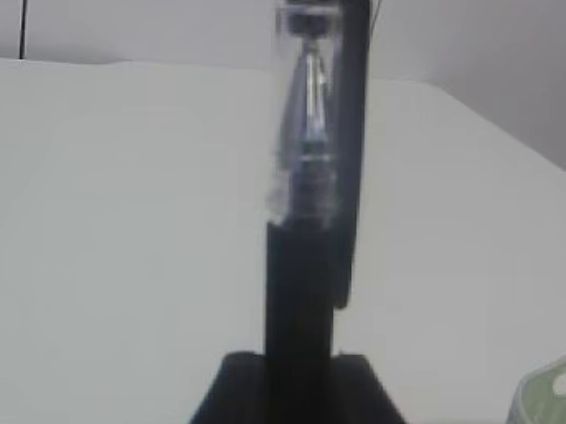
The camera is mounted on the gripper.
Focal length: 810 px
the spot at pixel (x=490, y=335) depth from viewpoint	537 millimetres
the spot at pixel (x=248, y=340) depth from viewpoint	477 millimetres
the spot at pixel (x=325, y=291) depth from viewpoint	109 millimetres
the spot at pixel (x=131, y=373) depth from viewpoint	430 millimetres
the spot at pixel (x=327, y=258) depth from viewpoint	108 millimetres
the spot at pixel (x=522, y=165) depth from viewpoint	842 millimetres
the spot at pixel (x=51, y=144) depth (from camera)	659 millimetres
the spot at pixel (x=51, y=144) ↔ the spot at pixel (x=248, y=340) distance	280 millimetres
